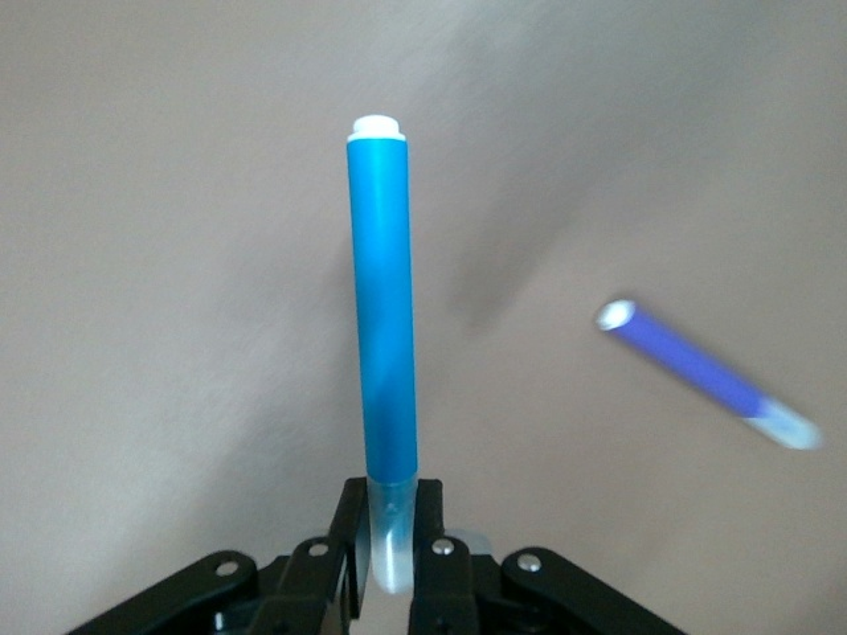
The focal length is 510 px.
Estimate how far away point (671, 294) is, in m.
0.247
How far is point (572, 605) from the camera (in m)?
0.095
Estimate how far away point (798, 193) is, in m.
0.234
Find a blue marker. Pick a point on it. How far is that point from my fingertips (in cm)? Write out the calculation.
Where the fingertips would meet: at (392, 506), depth ≈ 16.4 cm
Blue marker: at (622, 318), depth ≈ 23.9 cm
Ahead = object depth - fingertip depth = 23.9 - 16.4 = 7.5 cm
Right of the fingertips ≈ 10.2 cm
Down from the fingertips ≈ -6.0 cm
Total distance = √(ahead² + right² + down²) = √(7.5² + 10.2² + (-6.0)²) = 14.0 cm
